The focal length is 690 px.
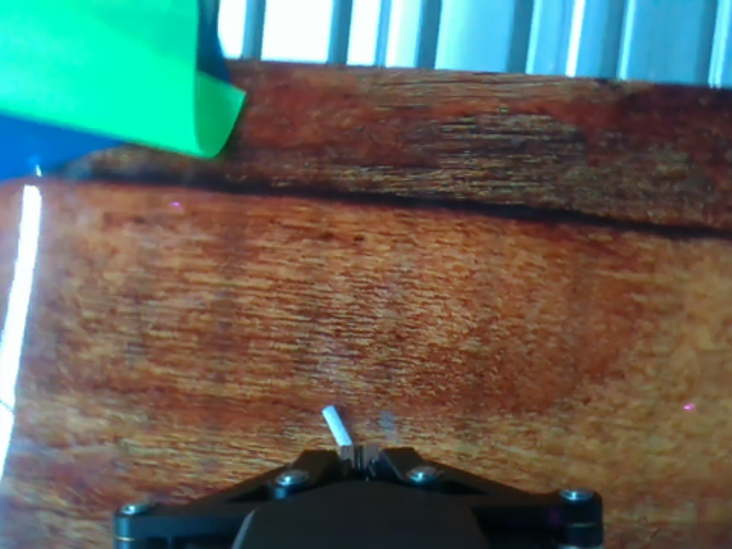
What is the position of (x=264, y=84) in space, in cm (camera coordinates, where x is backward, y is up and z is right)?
(-31.5, 8.7, -4.6)

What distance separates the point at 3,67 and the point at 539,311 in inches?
10.46

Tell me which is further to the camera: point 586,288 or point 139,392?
point 139,392

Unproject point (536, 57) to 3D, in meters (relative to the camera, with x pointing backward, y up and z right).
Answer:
(-0.303, 0.096, 0.075)

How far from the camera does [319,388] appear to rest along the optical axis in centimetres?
32.1

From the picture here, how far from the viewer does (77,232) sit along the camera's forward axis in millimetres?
328

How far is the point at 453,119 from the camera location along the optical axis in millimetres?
308

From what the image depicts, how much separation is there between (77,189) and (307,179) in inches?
4.32

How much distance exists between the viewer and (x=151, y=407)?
32.9 centimetres

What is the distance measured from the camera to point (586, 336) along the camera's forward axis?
12.13 inches

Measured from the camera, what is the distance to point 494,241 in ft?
1.015

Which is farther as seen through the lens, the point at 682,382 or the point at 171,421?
the point at 171,421

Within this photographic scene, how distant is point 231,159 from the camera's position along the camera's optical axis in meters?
0.319

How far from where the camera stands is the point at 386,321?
1.039 feet

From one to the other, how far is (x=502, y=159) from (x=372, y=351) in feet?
0.345

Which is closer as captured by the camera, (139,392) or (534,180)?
(534,180)

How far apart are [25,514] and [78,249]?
13.2 centimetres

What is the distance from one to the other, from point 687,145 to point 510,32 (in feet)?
0.299

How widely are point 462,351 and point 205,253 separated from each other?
0.419 feet

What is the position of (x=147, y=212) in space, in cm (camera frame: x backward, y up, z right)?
(-32.4, 2.9, -10.3)

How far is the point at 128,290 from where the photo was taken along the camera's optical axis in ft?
1.073
